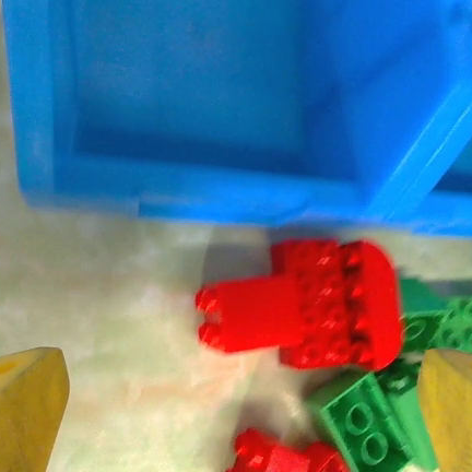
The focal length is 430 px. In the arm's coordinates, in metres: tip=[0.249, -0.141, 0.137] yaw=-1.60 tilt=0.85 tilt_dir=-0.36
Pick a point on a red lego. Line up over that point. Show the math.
Red lego: at (309, 303)
Going straight down, the gripper lands at: (153, 336)
Error right in the picture ≈ 0.072 m
Error up in the picture ≈ 0.017 m
Picture right, in the arm's axes = (cos(yaw), sin(yaw)) = (cos(-1.60), sin(-1.60)) = (-0.029, -1.000)
Picture up, in the arm's axes = (-sin(yaw), cos(yaw)) = (1.000, -0.029)
Move = error right * picture right + error up * picture up = 0.072 * (-0.029, -1.000) + 0.017 * (1.000, -0.029) = (0.015, -0.072) m
New position = tip + move = (0.249, -0.141) + (0.015, -0.072) = (0.264, -0.213) m
Length of the move = sqrt(0.015^2 + (-0.072)^2) = 0.074 m
Lined up before the move (within 0.02 m)? 0.074 >= 0.02, so no
